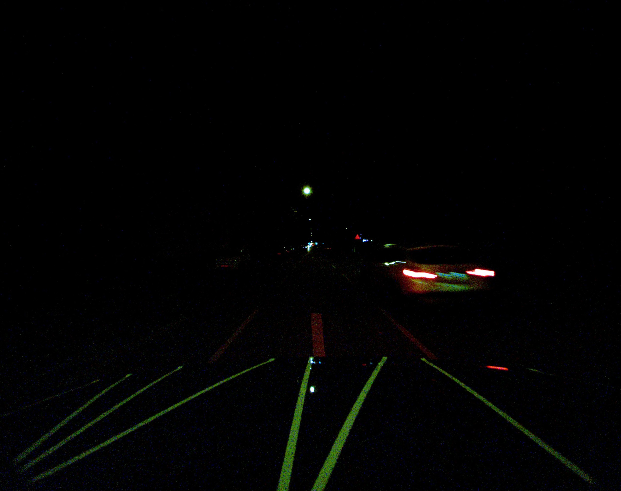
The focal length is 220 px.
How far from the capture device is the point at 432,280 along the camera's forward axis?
346 cm

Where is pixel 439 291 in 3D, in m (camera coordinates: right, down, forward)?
(1.97, 0.67, 3.35)

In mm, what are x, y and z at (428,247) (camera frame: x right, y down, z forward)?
(6731, -44, 12617)

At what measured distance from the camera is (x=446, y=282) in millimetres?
3291

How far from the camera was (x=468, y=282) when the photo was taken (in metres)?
3.20

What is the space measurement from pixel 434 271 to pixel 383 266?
2231mm

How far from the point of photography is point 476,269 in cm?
361

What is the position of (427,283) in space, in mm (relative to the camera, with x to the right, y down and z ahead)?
(1892, 576, 3561)

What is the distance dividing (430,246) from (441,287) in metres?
10.2

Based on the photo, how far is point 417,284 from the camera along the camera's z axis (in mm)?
3808

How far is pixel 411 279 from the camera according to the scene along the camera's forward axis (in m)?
4.05

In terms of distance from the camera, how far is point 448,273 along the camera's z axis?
133 inches

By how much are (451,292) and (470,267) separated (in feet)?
2.56

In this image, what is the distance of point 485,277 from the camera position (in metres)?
3.28

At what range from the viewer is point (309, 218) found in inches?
2150
